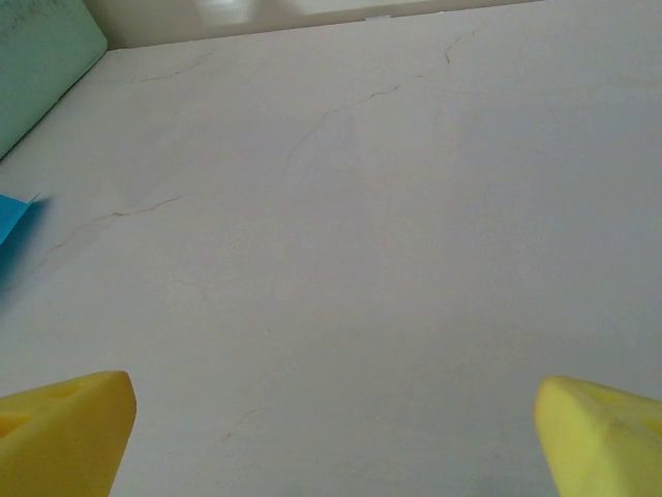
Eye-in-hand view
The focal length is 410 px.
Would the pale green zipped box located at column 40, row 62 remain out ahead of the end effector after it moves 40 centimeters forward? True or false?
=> false
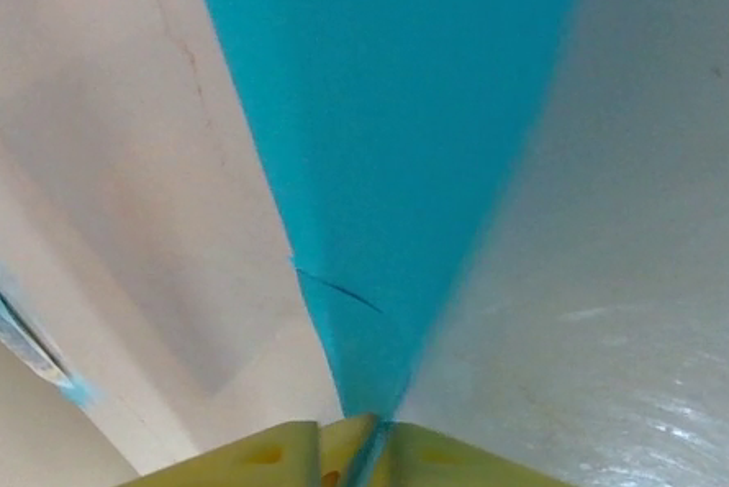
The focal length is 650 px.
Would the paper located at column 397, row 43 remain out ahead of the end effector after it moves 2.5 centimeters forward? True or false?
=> true
